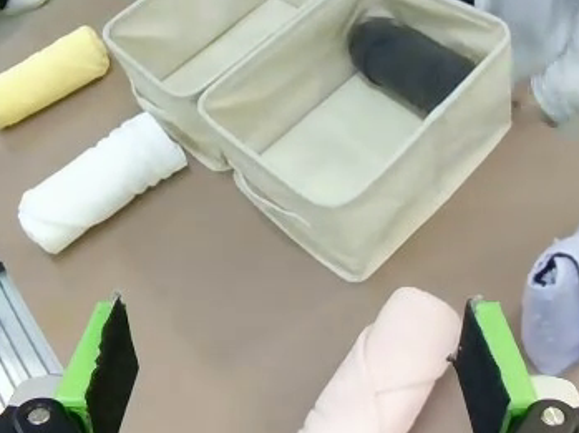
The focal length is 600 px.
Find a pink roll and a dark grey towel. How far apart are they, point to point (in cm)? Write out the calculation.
Pink roll: pixel (367, 408), depth ≈ 46.3 cm
Dark grey towel: pixel (418, 70), depth ≈ 66.9 cm
Offset in the image plane ≈ 31.6 cm
Depth offset = 66.9 - 46.3 = 20.6 cm
Straight-line distance = sqrt(offset in the image plane^2 + depth offset^2) = sqrt(31.6^2 + 20.6^2) = 37.7 cm
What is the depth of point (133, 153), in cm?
70.5
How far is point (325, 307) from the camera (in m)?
0.603
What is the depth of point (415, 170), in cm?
55.6
